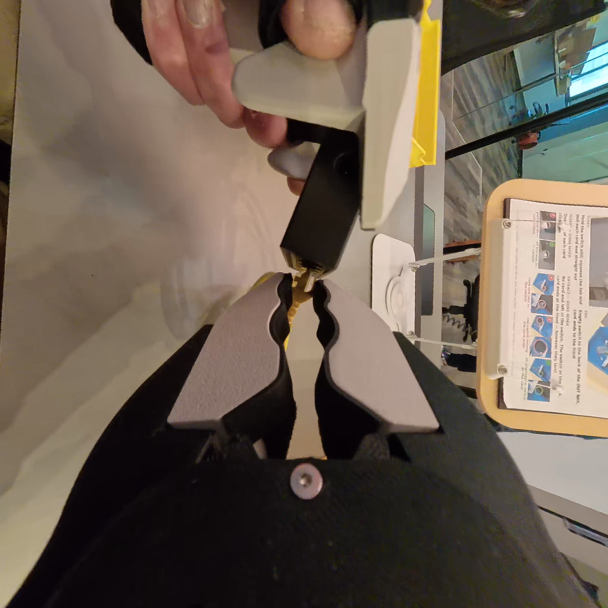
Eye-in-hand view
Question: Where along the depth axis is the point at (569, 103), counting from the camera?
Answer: 4675 mm

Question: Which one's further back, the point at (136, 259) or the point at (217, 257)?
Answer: the point at (217, 257)

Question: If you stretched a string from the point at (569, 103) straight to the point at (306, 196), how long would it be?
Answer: 7523 mm

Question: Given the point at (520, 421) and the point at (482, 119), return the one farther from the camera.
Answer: the point at (482, 119)

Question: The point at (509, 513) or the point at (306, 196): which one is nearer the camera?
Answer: the point at (509, 513)

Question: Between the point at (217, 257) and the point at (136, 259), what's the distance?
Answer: 67 mm

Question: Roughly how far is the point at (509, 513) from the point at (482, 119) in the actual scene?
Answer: 5152 mm

